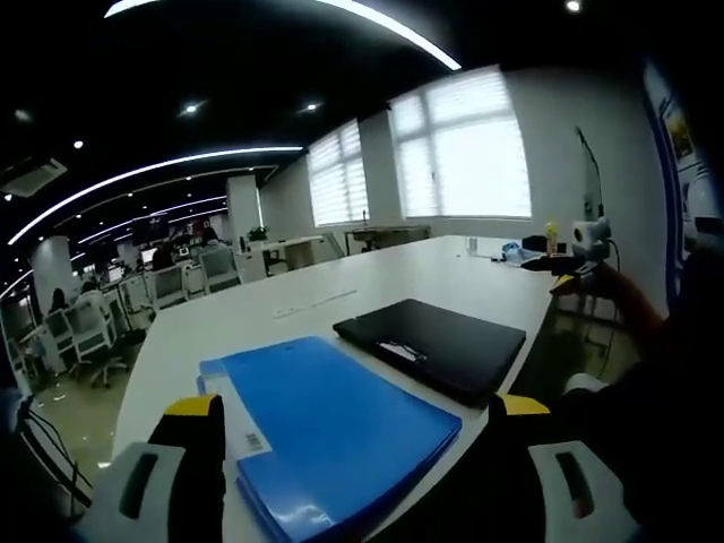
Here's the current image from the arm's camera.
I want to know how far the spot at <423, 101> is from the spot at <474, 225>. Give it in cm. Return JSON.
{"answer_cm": 169.7}
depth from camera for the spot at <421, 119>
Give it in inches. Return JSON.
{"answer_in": 93.6}
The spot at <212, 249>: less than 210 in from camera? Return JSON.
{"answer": true}
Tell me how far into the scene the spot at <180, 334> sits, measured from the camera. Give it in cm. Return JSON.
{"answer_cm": 58.6}
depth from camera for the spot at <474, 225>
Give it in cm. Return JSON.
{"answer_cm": 238.5}
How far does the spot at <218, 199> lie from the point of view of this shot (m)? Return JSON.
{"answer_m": 5.616}
